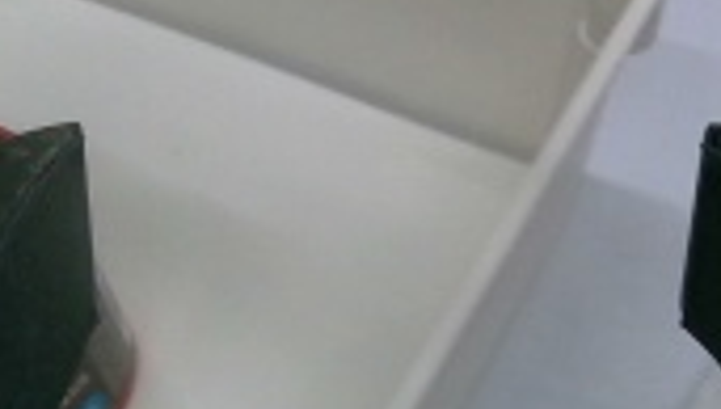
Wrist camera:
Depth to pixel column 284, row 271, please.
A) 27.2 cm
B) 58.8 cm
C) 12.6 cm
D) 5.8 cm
A
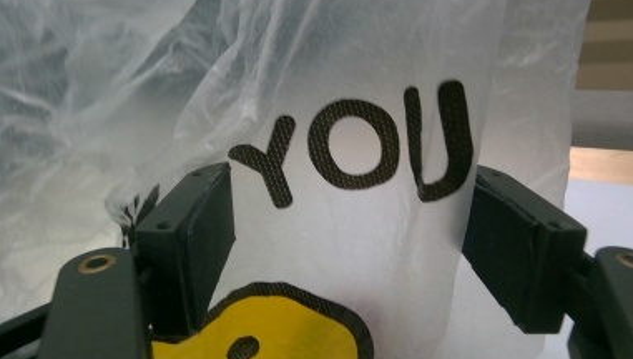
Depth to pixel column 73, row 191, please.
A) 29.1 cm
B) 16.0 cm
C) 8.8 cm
B
